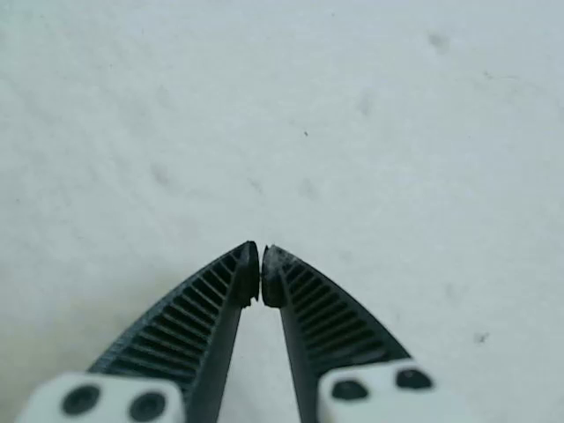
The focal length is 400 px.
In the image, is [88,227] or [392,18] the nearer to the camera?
[88,227]

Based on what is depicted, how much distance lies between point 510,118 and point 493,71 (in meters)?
0.031

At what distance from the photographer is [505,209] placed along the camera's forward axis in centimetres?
21.0

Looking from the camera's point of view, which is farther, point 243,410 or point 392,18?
point 392,18

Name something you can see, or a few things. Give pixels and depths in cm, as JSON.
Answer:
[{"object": "white table", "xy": [370, 106], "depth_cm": 20.9}]

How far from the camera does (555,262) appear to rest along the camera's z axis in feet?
0.671

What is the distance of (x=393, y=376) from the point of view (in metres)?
0.079

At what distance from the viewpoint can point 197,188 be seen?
0.179 meters

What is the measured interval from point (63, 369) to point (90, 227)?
2.15 inches

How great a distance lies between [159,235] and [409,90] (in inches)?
5.95

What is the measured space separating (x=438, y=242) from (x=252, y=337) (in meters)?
0.100

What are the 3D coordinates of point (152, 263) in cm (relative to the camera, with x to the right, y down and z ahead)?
(-5.1, 2.4, 16.5)

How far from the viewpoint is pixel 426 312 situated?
184 millimetres

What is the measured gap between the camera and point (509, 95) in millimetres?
236

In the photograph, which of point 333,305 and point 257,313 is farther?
point 257,313

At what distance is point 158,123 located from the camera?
0.185 metres

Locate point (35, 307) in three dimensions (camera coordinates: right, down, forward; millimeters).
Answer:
(-92, 39, 153)

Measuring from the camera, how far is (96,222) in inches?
6.60
